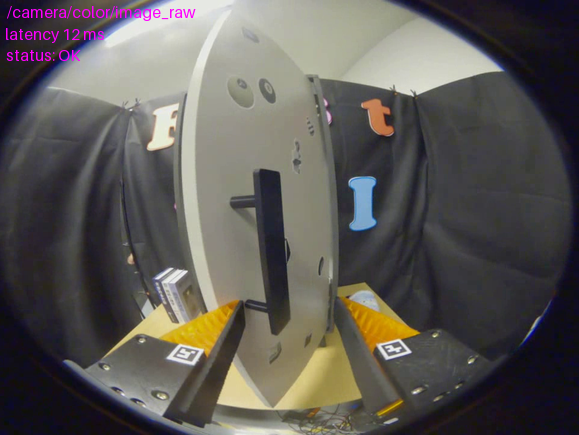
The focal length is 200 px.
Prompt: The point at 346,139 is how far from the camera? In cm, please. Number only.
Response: 88.9

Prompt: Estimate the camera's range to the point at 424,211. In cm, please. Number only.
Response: 95.9

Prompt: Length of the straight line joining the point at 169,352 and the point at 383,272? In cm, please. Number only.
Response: 115.3

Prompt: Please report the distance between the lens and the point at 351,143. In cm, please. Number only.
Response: 89.4

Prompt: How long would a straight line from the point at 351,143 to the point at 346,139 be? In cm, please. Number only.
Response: 4.1

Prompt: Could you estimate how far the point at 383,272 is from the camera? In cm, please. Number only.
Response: 100.5

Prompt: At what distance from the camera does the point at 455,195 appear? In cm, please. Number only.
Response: 75.7

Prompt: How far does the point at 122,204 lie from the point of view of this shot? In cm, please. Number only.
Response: 83.6

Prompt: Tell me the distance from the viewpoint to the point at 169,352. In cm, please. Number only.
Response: 6.1

